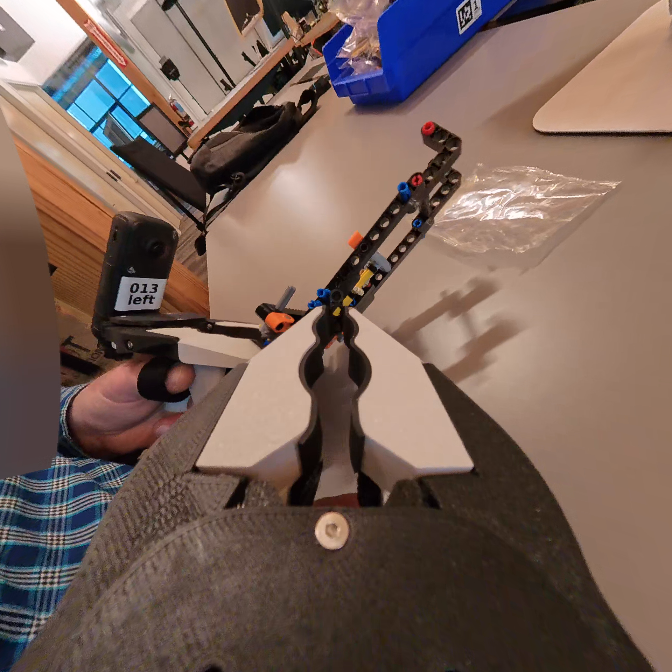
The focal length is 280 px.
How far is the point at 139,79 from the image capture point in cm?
365.5

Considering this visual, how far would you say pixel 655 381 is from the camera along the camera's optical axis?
123mm

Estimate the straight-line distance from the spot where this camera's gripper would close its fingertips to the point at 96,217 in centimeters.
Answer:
71.0

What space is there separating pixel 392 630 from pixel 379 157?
457mm

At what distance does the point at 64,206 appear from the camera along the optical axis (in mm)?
532

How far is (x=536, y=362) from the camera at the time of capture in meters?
0.152

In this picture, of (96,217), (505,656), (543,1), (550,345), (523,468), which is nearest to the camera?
(505,656)

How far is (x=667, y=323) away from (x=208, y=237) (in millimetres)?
745

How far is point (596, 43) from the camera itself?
0.869ft

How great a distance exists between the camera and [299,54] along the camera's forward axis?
1551 millimetres

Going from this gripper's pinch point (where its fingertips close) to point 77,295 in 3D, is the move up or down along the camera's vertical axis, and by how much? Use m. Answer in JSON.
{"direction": "up", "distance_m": 0.069}

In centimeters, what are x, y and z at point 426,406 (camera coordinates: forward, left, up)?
(7.8, -2.5, -2.0)

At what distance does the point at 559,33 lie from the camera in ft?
1.010

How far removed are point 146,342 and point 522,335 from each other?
22.9cm

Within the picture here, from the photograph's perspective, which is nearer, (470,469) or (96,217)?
(470,469)

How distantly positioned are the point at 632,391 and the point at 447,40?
1.806ft

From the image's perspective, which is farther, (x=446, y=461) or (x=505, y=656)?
(x=446, y=461)

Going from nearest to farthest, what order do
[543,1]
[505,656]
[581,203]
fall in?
[505,656]
[581,203]
[543,1]

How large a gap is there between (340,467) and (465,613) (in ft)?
0.490

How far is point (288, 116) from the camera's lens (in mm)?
715

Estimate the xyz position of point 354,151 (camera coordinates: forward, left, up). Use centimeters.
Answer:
(45.5, -3.0, 29.9)

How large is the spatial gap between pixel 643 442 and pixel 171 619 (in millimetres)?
167

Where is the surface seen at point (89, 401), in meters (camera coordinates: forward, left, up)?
(0.215, 0.189, -0.050)

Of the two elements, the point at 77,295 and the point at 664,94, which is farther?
the point at 77,295

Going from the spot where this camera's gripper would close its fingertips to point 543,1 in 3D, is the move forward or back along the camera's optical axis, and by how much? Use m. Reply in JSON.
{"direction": "forward", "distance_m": 0.213}

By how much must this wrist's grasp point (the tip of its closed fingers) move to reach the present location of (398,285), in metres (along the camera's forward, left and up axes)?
(0.089, -0.053, 0.028)

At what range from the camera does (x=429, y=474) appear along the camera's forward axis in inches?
2.47
